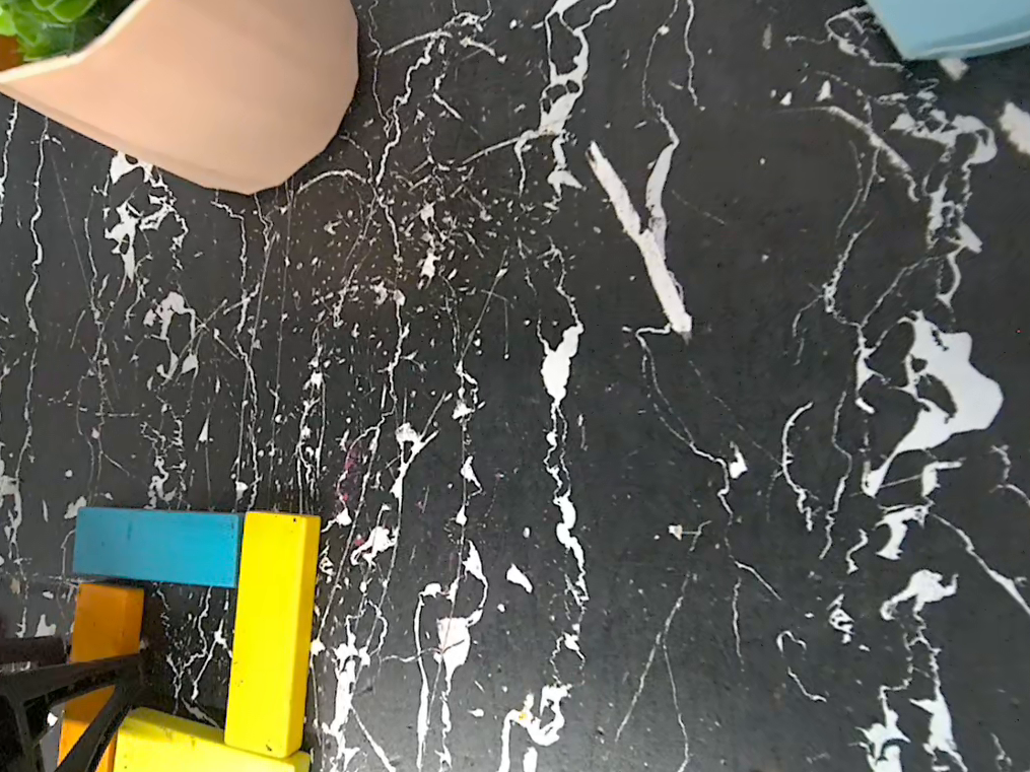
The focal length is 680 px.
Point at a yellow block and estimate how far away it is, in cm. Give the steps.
Pixel: (278, 538)
Opposite edges: (235, 632), (311, 638)
Size in the image = sqrt((311 - 235)**2 + (638 - 632)**2) = 76 px
Physical size ~ 3.3 cm
Distance = focal length * physical size / size in the image = 680 * 3.3 / 76 = 29.5 cm
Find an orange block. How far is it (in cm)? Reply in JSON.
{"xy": [110, 606], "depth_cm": 31.1}
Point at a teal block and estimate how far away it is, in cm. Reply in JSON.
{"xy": [150, 547], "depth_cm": 30.7}
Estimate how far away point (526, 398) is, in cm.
27.0
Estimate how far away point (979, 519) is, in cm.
21.6
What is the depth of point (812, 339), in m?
0.238
